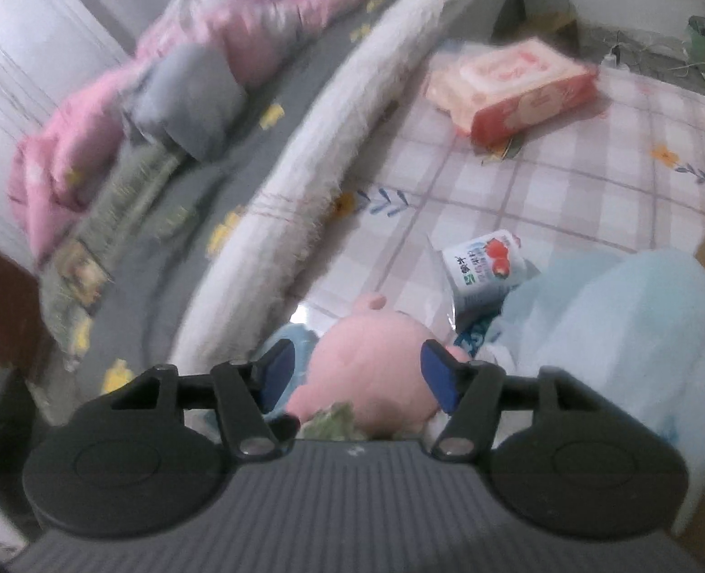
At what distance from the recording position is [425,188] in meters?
0.335

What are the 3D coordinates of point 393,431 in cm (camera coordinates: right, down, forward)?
(2.4, 8.8, 19.2)

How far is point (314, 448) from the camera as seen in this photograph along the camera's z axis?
0.189 ft

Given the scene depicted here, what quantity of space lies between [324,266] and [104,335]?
1.128 feet

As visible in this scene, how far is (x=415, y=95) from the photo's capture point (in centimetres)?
39.9

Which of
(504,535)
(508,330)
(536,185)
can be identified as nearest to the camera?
(504,535)

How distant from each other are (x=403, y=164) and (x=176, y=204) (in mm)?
357

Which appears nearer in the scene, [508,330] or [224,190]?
[508,330]

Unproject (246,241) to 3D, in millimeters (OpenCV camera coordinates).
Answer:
(-103, -43, 318)

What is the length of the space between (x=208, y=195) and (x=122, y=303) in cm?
20.2

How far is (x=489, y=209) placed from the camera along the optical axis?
294 millimetres

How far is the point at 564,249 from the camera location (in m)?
0.247

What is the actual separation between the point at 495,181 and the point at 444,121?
0.378ft

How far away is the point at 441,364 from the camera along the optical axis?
4.10 inches

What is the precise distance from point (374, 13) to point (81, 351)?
0.848 meters

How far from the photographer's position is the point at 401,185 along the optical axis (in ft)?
1.141

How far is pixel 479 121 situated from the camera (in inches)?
11.60

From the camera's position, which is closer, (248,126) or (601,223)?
(601,223)

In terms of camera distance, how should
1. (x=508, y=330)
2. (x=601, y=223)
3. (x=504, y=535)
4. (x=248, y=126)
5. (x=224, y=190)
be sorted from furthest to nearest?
(x=248, y=126), (x=224, y=190), (x=601, y=223), (x=508, y=330), (x=504, y=535)

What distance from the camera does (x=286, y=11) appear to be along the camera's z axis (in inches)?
21.66

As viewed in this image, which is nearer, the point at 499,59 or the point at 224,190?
the point at 499,59

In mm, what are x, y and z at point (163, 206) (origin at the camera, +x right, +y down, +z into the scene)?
(-317, -130, 496)

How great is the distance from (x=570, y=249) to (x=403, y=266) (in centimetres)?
15.2
